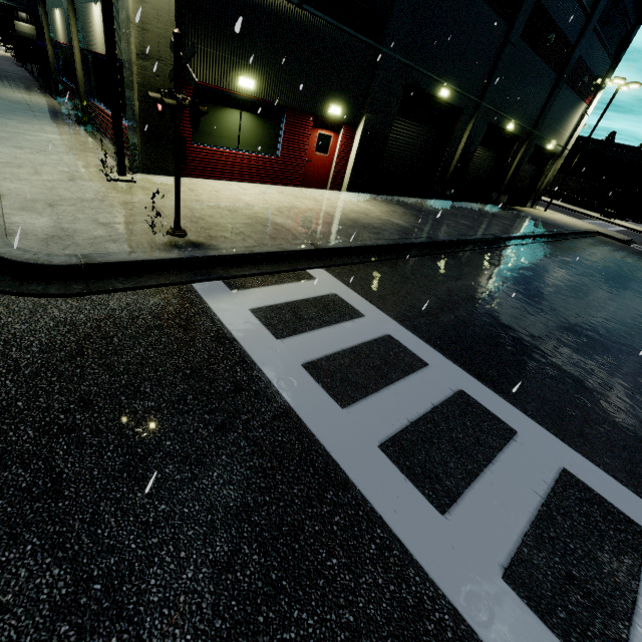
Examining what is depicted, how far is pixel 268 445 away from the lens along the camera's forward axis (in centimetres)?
312

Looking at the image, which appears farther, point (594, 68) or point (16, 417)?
point (594, 68)

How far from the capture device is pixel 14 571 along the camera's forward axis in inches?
78.1

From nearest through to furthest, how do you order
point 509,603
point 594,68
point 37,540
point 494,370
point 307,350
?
point 37,540
point 509,603
point 307,350
point 494,370
point 594,68

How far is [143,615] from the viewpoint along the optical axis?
196 centimetres

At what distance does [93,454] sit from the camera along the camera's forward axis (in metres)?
2.66

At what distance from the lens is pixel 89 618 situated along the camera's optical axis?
189 centimetres

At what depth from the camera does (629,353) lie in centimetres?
713

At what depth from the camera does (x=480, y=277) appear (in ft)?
30.2

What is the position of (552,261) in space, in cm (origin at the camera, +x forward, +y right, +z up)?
(1336, 962, 248)

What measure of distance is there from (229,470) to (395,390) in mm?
2317

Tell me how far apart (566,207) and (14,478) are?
187 feet

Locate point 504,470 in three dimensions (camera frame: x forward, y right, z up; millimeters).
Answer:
(3543, 2021, -1655)

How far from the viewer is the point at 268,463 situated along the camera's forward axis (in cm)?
296

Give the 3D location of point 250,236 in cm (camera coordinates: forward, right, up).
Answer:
(690, -152, 182)

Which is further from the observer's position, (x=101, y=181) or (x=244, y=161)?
(x=244, y=161)

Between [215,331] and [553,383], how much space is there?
5.44 m

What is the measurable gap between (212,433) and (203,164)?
9431 millimetres

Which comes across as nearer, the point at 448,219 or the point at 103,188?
the point at 103,188

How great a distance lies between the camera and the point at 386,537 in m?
2.67

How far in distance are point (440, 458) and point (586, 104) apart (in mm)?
34018

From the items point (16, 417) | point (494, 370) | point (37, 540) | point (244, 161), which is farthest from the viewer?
point (244, 161)

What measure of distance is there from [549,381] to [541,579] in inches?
137
